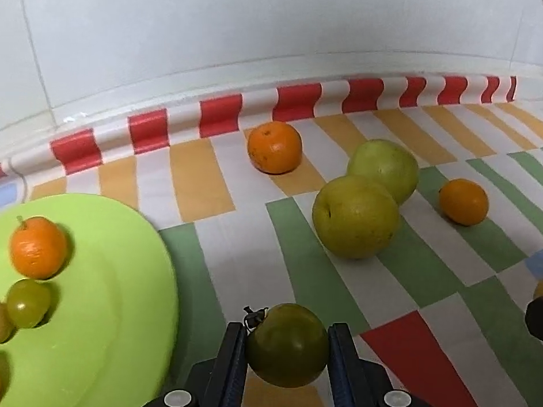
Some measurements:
Q1. Where, left or right, would the lime-green plastic plate at (97, 360) be in a left-right mirrored copy of the picture?
A1. right

Q2. To slide the lime-green plastic plate at (97, 360) away from the centre of the photo, which side of it should I push, right or left?
A2. right

